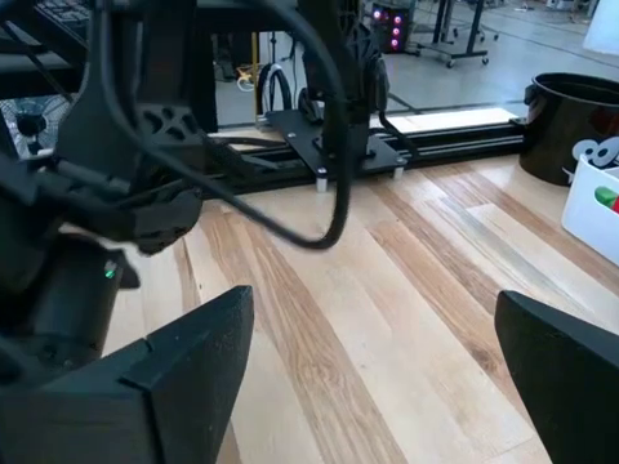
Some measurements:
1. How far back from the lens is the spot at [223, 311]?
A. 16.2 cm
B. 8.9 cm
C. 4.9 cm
B. 8.9 cm
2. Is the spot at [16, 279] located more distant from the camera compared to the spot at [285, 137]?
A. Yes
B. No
B. No
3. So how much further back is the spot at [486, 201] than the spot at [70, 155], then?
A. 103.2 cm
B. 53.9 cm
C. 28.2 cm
C. 28.2 cm
